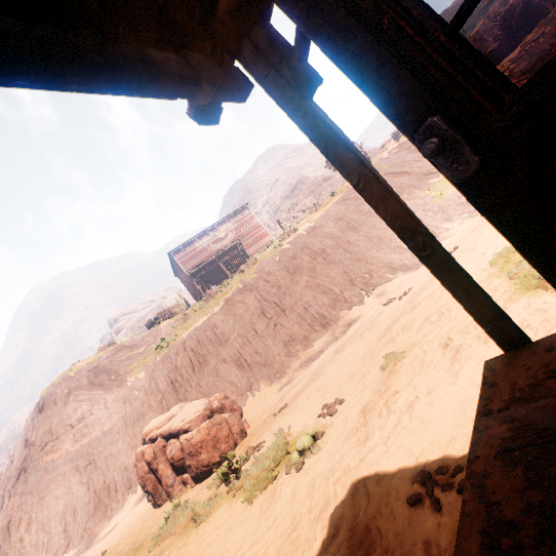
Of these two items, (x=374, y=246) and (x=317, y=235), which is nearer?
(x=374, y=246)

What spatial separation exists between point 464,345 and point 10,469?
2592 cm

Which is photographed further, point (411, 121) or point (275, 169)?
point (275, 169)

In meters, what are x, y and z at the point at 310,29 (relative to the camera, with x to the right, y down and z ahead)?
(0.15, -1.15, 1.46)

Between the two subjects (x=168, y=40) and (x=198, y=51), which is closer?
(x=168, y=40)

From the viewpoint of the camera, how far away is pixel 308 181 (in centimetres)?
6121

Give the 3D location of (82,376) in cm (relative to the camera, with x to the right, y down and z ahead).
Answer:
(-1174, 589, 1970)

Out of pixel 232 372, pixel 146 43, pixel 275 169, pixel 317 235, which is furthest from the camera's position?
pixel 275 169

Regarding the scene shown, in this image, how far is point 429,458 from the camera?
326cm

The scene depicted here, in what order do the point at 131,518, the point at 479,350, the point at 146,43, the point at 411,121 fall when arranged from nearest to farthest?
the point at 411,121, the point at 146,43, the point at 479,350, the point at 131,518

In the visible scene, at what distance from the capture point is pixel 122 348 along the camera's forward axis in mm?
23287

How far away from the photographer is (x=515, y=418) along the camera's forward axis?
148cm

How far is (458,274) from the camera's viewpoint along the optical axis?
201cm

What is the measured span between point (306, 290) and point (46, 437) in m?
15.7

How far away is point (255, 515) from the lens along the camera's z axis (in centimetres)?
496

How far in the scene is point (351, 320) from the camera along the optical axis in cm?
1364

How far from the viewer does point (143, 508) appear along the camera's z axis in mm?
11253

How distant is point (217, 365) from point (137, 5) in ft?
49.0

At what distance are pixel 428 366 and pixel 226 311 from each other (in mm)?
12870

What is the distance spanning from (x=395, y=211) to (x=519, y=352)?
1046mm

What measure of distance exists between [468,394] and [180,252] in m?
32.7

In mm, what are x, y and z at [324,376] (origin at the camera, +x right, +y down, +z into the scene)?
(1269, 2693, 9196)

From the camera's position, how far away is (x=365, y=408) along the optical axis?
5.33m
